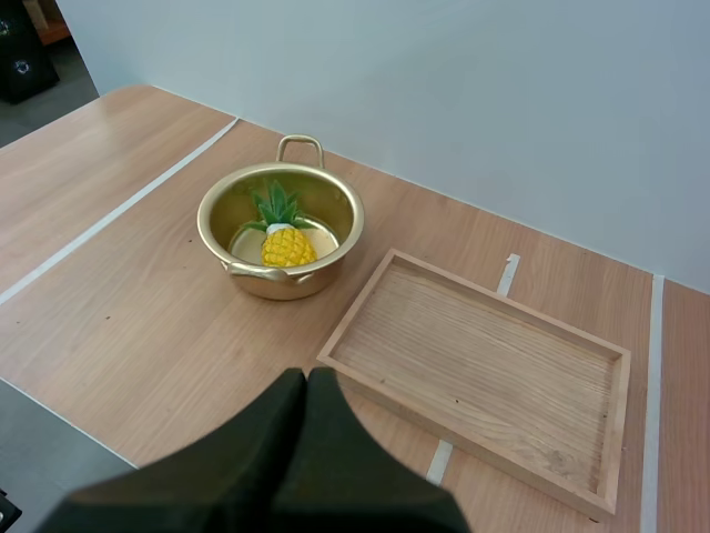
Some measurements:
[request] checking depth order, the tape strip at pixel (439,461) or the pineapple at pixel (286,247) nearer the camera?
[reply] the tape strip
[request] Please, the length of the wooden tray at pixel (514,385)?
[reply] 260 mm
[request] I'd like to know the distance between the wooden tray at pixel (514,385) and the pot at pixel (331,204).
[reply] 268 mm
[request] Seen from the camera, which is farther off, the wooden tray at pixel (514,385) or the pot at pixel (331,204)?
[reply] the pot
